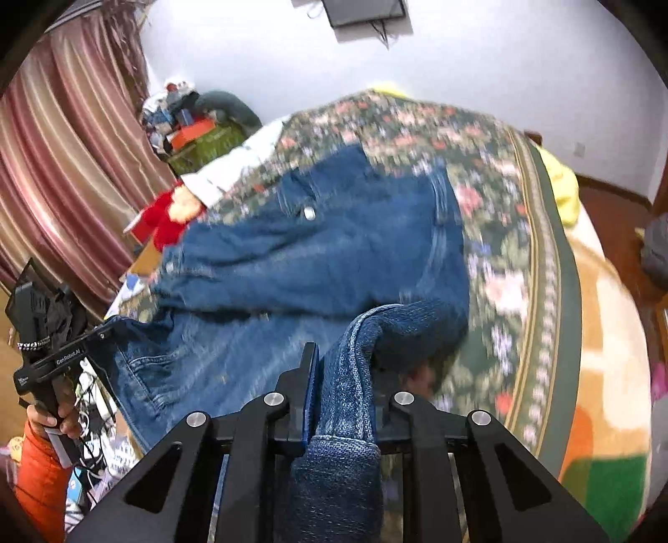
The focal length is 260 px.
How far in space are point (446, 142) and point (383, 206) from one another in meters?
0.254

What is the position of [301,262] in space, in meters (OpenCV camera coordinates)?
(-0.043, -0.025, 0.311)

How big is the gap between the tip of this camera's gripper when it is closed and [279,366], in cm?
11.5

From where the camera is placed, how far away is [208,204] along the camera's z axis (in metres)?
0.613

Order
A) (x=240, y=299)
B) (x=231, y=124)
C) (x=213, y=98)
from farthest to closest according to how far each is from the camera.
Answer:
(x=231, y=124), (x=213, y=98), (x=240, y=299)

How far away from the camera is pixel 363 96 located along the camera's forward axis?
0.658m

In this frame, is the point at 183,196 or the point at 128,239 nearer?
the point at 183,196

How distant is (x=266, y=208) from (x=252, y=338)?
282mm

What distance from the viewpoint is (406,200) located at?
1.047 feet

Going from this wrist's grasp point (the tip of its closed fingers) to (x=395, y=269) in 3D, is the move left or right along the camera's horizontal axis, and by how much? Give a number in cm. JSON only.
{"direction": "right", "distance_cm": 5.8}

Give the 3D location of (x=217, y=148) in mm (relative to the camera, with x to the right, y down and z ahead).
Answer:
(-782, -875, 1387)

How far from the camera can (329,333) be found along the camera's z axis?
247 millimetres

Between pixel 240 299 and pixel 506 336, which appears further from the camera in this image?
pixel 240 299

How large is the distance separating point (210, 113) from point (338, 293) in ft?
5.604

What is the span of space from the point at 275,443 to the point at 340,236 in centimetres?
29.2

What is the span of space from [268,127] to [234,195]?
457mm

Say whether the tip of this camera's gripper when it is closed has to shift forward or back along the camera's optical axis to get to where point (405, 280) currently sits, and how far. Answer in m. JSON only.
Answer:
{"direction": "forward", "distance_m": 0.116}

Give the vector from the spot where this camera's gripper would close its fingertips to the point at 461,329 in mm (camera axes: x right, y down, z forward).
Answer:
(110, 5, 75)

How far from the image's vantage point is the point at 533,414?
0.450 feet

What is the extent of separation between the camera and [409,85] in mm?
1093

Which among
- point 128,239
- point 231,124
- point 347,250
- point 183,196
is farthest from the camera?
point 231,124

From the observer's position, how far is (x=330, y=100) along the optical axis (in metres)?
1.301

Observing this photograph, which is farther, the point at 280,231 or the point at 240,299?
the point at 280,231

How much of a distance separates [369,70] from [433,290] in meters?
1.485

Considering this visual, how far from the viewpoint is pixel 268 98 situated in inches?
53.13

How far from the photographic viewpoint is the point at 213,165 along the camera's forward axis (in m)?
0.706

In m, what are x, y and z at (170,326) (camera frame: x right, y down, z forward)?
(-0.267, 0.071, 0.344)
